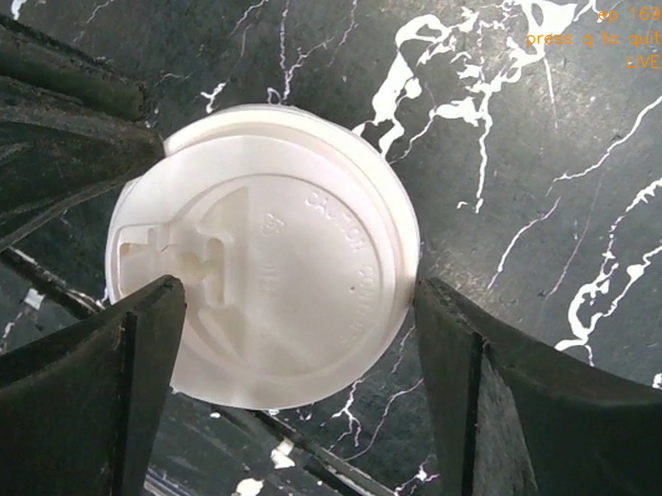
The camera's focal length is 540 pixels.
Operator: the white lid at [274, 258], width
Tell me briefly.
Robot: Approximately 7.0 cm.
